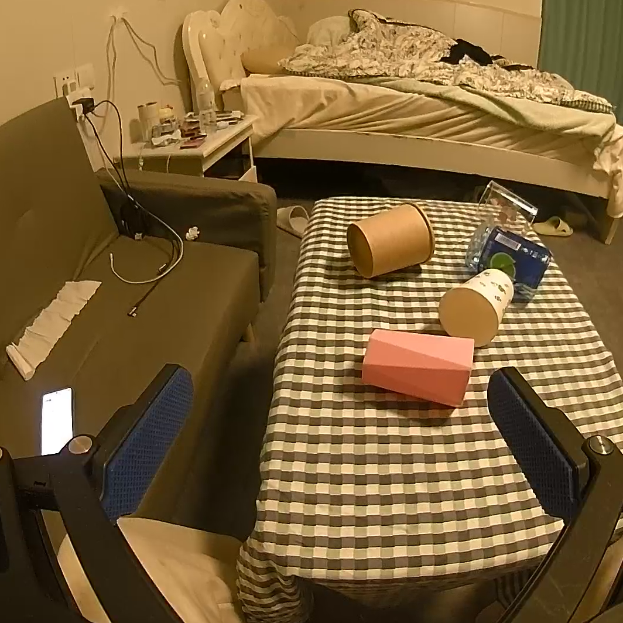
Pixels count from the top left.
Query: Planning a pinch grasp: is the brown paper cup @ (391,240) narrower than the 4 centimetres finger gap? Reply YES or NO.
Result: NO
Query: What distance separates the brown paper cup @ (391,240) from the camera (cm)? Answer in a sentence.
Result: From the viewpoint of this photo, the brown paper cup @ (391,240) is 43.2 centimetres away.
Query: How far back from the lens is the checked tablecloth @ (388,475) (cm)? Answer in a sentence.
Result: From the viewpoint of this photo, the checked tablecloth @ (388,475) is 26.2 centimetres away.
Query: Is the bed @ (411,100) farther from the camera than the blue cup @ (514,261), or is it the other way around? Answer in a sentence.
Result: Between the bed @ (411,100) and the blue cup @ (514,261), the more distant from the lens is the bed.
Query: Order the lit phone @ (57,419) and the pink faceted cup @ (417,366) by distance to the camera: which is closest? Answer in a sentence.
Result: Between the pink faceted cup @ (417,366) and the lit phone @ (57,419), the nearer to the camera turns out to be the pink faceted cup.
